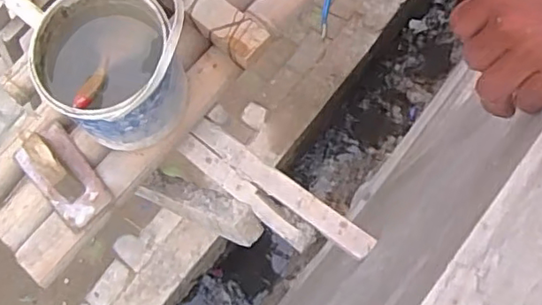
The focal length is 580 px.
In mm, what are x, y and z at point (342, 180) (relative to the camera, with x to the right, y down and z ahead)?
(270, 102, 2474)

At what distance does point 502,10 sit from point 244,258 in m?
2.229

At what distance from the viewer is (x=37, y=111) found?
0.825 meters

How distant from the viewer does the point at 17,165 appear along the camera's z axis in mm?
833

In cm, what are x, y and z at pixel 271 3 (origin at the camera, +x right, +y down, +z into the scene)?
(0.0, -23.0, 89.1)

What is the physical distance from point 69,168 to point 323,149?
1755 millimetres

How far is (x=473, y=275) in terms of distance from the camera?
324 mm

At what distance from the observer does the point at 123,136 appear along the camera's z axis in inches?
29.71

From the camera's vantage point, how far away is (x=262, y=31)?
2.735ft

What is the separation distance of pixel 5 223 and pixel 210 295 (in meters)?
1.610

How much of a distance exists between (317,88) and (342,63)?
5.73 inches

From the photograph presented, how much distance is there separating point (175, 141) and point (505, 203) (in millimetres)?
590

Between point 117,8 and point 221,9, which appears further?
point 221,9

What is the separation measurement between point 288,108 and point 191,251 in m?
0.631

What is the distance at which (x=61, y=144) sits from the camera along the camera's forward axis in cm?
81.0

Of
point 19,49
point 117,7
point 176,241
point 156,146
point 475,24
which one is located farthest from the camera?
point 176,241

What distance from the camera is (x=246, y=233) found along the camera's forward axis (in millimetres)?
864

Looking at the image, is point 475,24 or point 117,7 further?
point 117,7

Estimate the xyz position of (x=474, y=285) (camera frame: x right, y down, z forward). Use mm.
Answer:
(96, 63, 323)

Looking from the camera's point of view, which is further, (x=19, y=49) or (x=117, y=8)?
(x=19, y=49)

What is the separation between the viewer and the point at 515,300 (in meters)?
0.322

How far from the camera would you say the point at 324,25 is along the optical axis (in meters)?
2.304

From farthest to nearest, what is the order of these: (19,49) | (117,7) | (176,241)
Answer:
1. (176,241)
2. (19,49)
3. (117,7)
